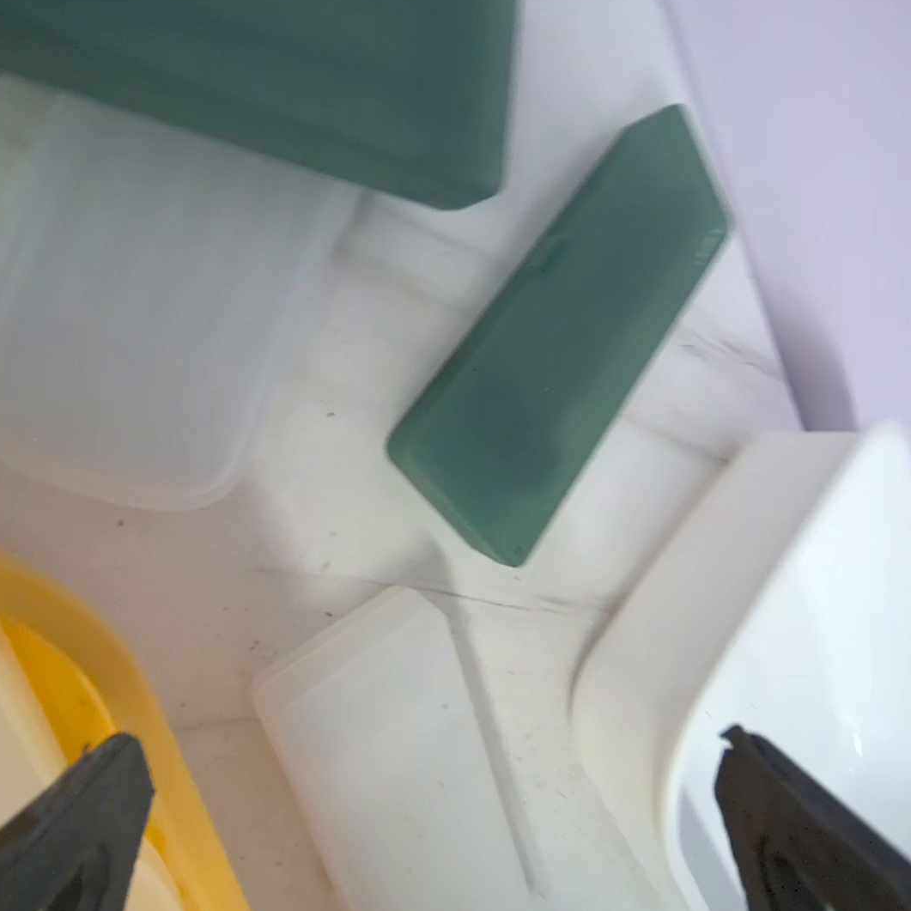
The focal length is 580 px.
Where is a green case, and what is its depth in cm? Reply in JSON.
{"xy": [494, 439], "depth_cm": 21.7}
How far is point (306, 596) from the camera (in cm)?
20.5
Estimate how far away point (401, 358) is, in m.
0.218
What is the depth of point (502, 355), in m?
0.214
